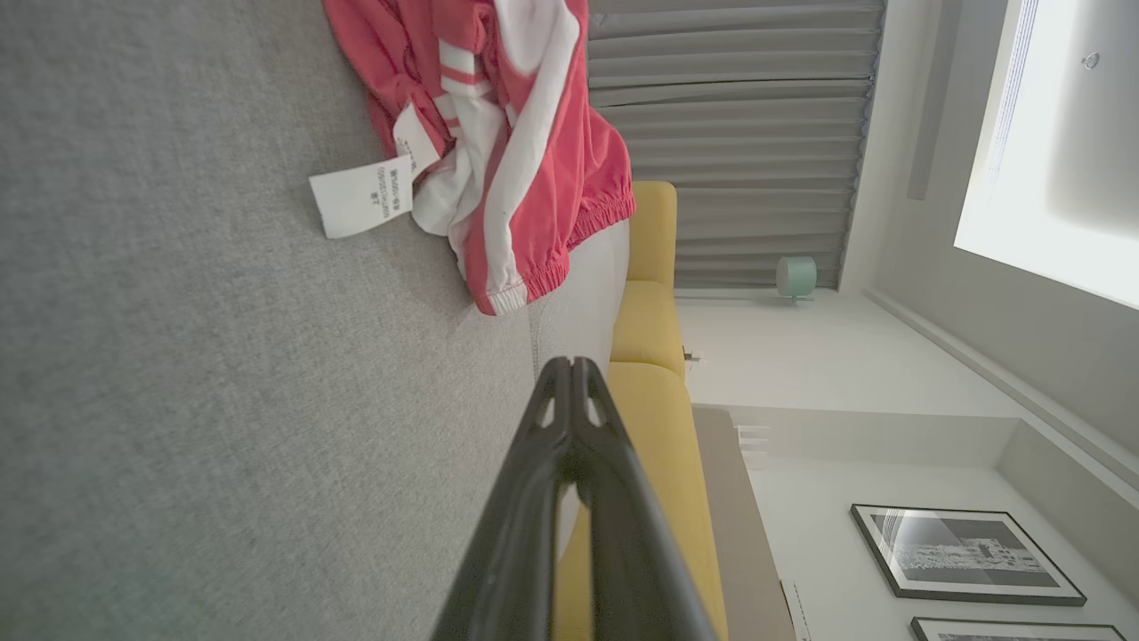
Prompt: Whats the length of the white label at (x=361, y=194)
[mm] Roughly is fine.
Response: ~32 mm

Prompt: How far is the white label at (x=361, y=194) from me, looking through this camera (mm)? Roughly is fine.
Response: ~146 mm

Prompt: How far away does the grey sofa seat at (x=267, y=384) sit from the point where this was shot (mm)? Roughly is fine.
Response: ~130 mm

